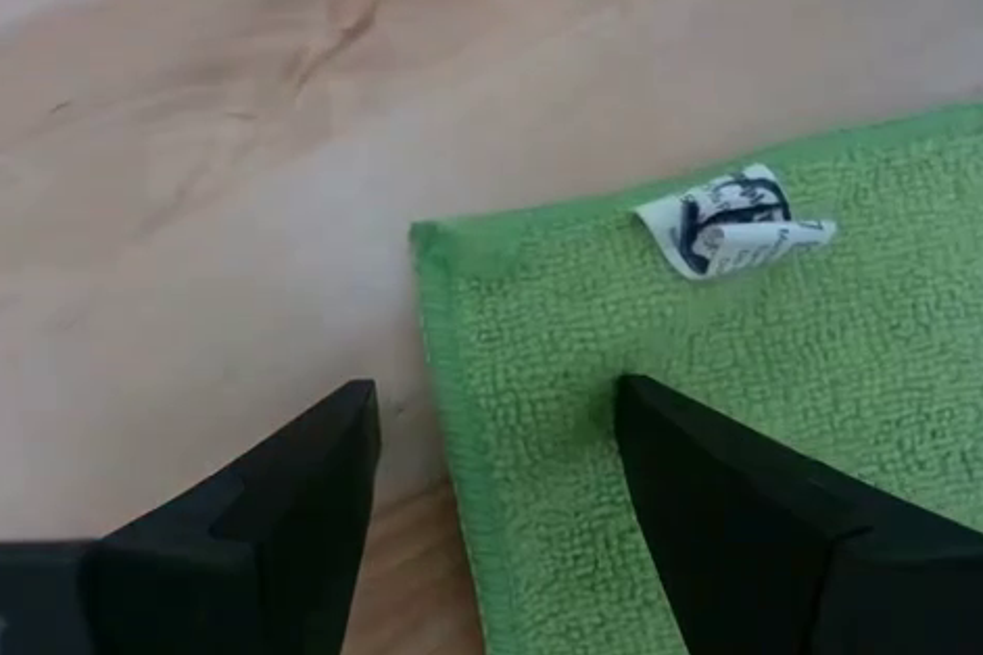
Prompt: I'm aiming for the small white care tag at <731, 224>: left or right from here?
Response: Right

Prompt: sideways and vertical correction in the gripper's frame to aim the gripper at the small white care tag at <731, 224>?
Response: 0.038 meters right, 0.029 meters up

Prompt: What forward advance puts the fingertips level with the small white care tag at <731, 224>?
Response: 0.007 meters

